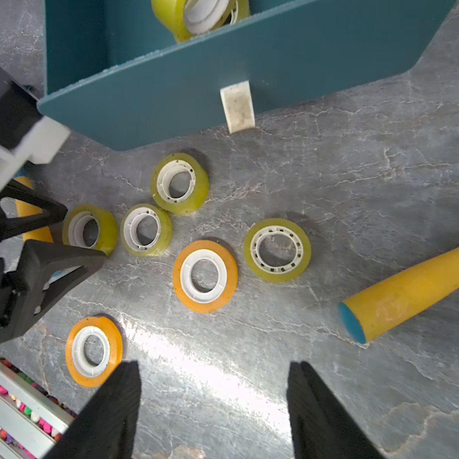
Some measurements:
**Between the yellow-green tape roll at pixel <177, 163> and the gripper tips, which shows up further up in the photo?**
the yellow-green tape roll at pixel <177, 163>

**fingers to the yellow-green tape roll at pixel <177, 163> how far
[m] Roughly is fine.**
~0.18 m

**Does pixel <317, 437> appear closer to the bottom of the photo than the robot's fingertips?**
yes

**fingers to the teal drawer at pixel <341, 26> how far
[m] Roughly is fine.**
~0.13 m

